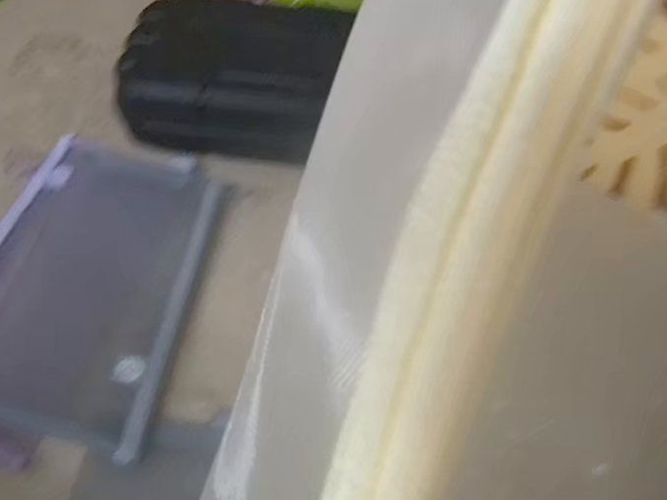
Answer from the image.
the spot at pixel (217, 364) z-depth: 453 millimeters
camera range to the spot at pixel (66, 292): 477 millimeters
camera depth of the spot at pixel (16, 291): 474 millimeters
depth at the spot at pixel (97, 53): 647 millimeters
